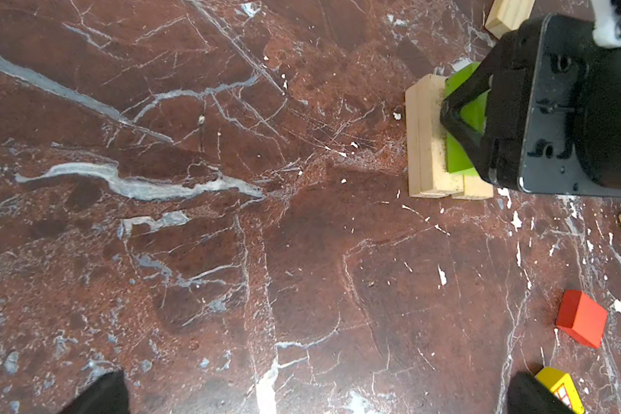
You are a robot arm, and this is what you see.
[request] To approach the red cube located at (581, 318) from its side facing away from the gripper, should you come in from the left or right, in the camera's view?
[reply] right
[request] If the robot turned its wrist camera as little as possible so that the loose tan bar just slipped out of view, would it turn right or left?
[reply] left
